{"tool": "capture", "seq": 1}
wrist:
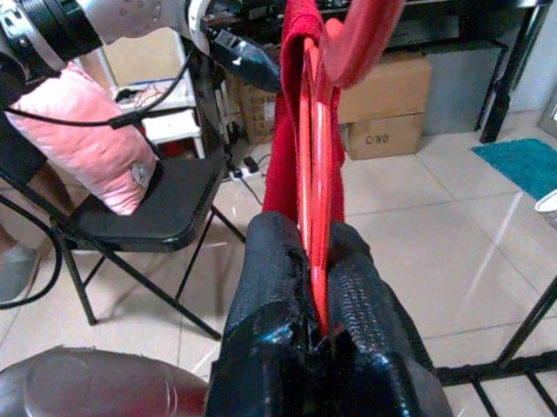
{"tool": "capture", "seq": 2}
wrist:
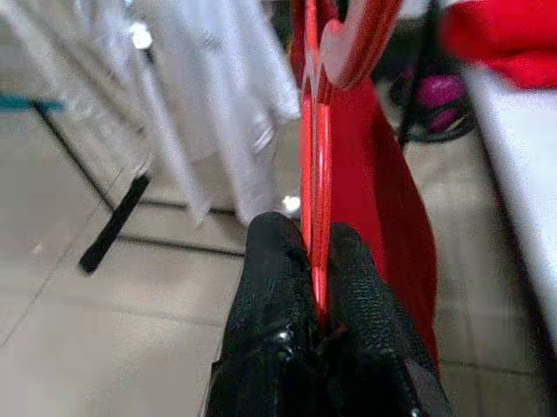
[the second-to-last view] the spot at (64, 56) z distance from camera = 28.7 cm
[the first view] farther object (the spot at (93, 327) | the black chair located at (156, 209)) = The spot at (93, 327)
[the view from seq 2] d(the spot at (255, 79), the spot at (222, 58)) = 5.7 cm
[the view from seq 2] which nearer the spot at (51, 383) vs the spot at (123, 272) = The spot at (51, 383)
